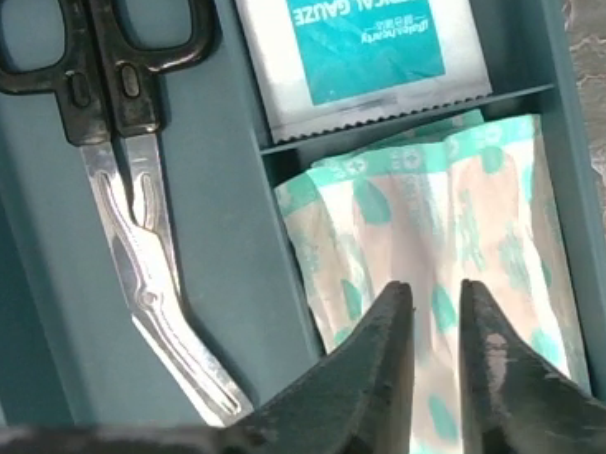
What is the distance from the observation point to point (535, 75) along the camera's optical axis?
177 millimetres

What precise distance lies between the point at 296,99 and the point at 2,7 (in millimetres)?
80

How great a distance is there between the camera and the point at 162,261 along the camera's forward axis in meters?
0.206

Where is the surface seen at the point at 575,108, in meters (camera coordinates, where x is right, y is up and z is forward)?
(0.066, 0.029, 0.163)

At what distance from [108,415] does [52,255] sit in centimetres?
4.8

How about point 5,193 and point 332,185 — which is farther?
point 5,193

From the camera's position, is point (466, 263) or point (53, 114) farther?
point (53, 114)

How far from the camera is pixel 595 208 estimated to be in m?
0.167

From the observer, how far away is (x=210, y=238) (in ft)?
0.676

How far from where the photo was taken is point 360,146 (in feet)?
0.615

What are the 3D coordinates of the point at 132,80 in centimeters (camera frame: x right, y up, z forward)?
(-4.3, 3.8, 19.6)

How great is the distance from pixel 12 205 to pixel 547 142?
0.144 metres

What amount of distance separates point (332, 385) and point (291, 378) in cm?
12.0

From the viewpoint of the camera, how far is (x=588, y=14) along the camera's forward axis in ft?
0.612

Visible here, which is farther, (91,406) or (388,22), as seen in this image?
(91,406)

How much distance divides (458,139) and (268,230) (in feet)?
0.200

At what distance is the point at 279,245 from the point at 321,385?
94 mm

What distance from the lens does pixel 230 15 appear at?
184 mm

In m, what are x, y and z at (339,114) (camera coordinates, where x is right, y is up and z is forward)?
(0.010, 0.029, 0.187)

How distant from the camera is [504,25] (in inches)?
7.29

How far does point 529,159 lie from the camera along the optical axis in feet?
0.576
